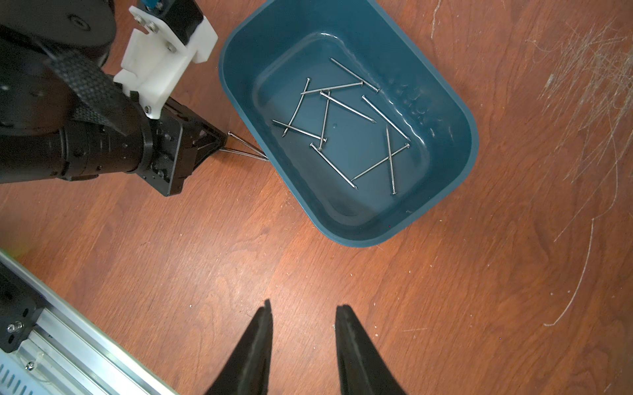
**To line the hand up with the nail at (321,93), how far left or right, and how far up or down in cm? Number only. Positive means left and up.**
(-1.6, 7.0)

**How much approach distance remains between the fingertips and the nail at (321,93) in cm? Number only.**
22.8

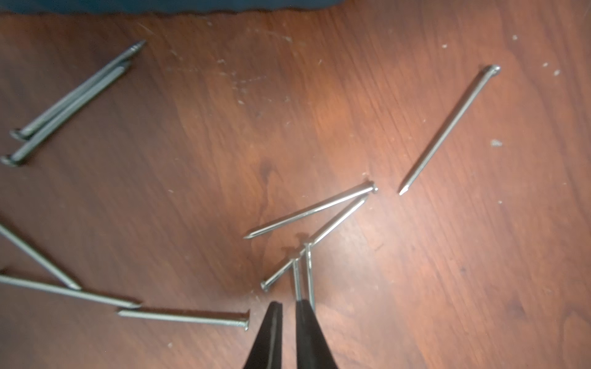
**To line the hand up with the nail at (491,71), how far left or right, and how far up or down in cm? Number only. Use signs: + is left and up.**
(-10.7, 9.1)

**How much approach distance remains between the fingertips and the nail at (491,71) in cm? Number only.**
6.3

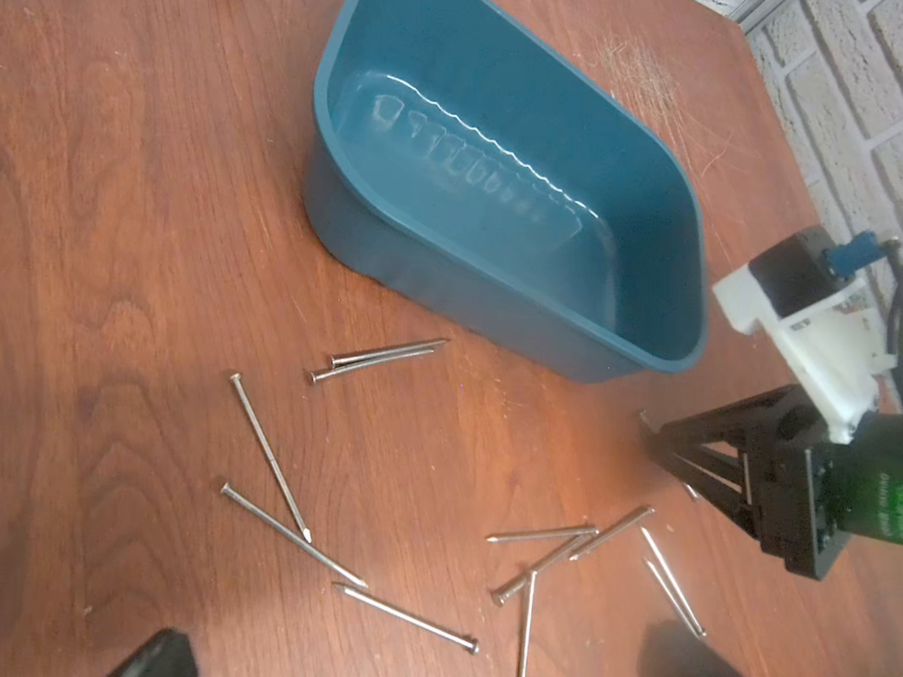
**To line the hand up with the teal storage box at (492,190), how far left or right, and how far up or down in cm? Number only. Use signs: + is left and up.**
(-4.6, 4.2)

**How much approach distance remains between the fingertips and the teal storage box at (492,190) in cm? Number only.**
27.2

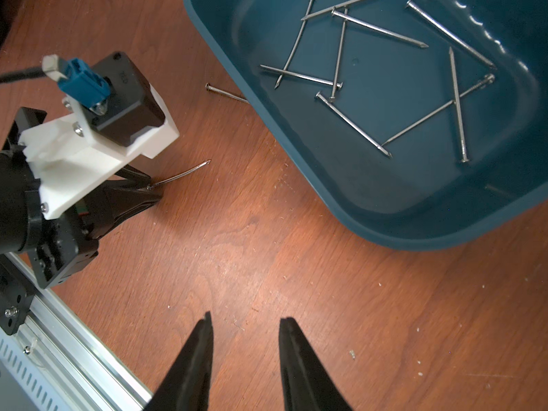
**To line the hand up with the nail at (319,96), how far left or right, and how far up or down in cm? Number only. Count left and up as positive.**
(-5.6, 7.6)

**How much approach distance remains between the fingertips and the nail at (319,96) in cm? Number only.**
14.1

